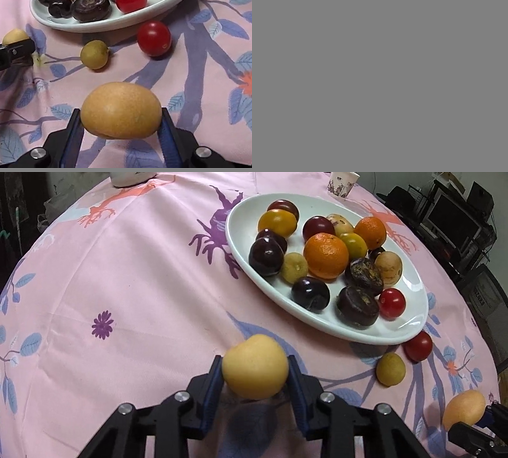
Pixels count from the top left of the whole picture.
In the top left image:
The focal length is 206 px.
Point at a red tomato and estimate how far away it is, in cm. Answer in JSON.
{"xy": [153, 38], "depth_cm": 17.0}
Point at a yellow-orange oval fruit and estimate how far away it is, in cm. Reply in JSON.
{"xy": [121, 111], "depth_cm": 9.5}
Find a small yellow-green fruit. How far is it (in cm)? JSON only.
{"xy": [95, 54], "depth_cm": 18.5}
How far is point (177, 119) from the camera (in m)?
0.15
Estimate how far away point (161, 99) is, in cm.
16.0
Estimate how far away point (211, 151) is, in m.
0.07
